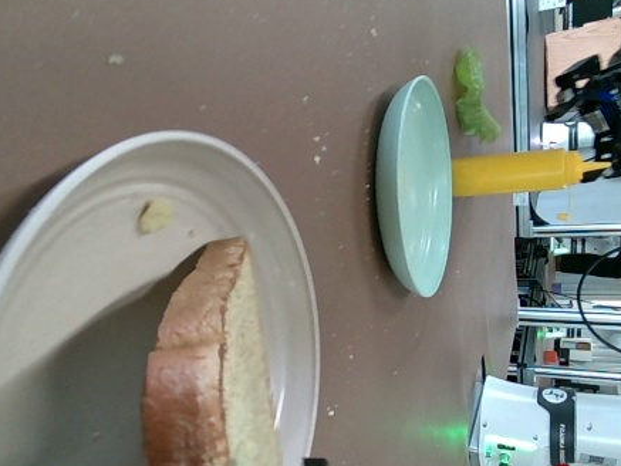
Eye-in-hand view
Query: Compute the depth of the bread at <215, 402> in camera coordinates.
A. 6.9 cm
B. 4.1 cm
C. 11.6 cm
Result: C
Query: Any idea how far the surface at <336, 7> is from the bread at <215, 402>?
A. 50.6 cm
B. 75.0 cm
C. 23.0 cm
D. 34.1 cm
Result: D
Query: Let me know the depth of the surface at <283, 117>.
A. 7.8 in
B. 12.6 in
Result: B
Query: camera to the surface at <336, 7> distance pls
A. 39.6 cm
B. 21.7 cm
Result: A
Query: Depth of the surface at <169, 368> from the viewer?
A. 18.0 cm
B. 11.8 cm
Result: B
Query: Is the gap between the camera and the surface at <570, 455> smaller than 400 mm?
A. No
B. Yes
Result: A
